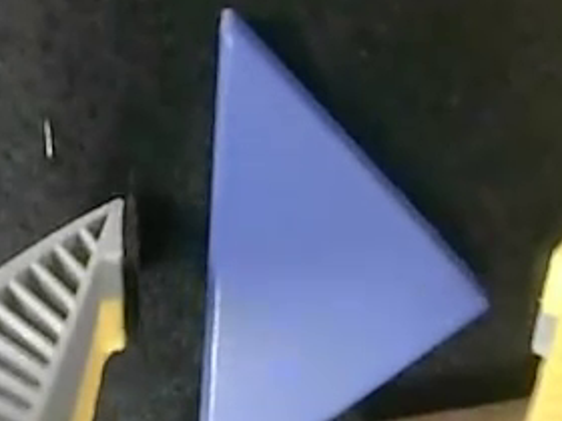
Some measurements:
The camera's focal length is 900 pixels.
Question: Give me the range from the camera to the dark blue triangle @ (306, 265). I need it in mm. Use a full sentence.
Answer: From the viewpoint of this photo, the dark blue triangle @ (306, 265) is 126 mm away.

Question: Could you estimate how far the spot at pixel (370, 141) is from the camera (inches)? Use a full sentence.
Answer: Seen from the camera, the spot at pixel (370, 141) lies at a depth of 4.7 in.

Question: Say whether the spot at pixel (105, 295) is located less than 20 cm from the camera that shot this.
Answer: yes

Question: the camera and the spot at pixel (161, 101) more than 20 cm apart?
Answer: no

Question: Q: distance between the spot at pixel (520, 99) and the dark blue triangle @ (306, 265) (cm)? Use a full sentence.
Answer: The 3D distance between the spot at pixel (520, 99) and the dark blue triangle @ (306, 265) comes to 3.6 cm.

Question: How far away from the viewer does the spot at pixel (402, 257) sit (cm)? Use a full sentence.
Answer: In camera coordinates, the spot at pixel (402, 257) has a depth of 12.4 cm.

